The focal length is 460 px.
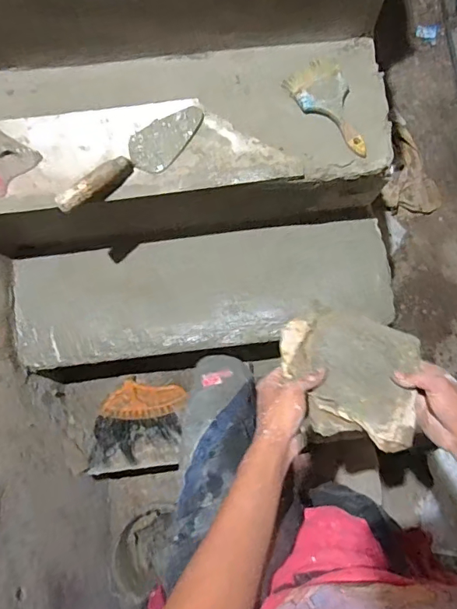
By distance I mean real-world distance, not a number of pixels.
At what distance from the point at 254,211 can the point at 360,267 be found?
0.283 metres

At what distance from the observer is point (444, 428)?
0.586 metres

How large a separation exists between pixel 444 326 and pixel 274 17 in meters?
1.372

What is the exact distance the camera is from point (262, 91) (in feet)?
2.824

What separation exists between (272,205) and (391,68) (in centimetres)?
154.7

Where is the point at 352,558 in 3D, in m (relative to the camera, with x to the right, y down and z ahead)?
(0.142, 0.287, 0.517)

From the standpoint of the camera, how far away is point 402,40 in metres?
2.009

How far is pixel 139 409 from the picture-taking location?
1253 mm

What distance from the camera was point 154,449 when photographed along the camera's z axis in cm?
127.7

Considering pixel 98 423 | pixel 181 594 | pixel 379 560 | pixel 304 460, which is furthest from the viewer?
pixel 304 460

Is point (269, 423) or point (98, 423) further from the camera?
point (98, 423)

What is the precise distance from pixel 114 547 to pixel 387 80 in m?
2.165

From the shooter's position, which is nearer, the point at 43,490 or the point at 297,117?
the point at 297,117

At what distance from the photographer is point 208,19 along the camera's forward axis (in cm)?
81.1

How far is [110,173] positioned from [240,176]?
0.231 m

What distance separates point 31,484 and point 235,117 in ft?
3.049

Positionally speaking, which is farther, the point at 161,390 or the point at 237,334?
the point at 161,390

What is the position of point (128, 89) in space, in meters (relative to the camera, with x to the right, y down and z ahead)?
(-0.190, -0.423, 0.906)

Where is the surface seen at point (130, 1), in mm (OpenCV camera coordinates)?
(-165, -523, 790)

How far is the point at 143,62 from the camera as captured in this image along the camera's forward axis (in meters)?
0.911

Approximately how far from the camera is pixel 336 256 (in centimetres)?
105.5

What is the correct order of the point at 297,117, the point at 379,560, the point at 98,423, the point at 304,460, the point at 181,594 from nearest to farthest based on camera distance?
the point at 181,594, the point at 379,560, the point at 297,117, the point at 98,423, the point at 304,460

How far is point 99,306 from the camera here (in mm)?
1118
